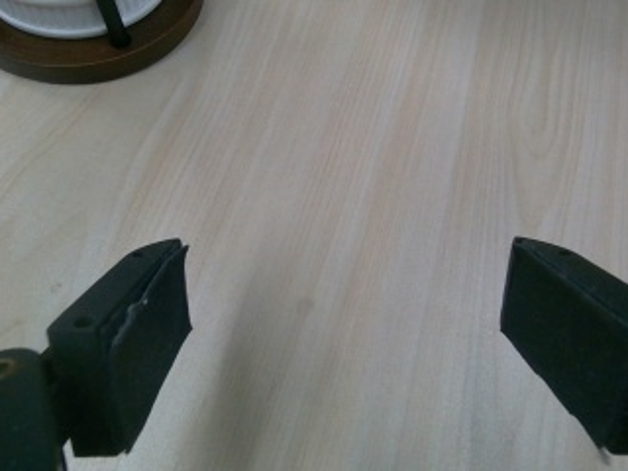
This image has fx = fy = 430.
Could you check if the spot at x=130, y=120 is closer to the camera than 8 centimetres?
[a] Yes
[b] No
b
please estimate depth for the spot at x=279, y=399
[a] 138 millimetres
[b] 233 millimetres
a
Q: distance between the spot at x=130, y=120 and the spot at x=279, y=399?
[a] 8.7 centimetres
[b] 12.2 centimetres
b
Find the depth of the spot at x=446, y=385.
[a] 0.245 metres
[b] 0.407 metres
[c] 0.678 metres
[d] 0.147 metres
d
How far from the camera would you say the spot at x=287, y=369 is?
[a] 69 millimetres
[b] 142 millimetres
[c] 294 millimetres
b
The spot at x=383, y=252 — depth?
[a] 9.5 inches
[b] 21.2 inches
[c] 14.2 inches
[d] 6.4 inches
d
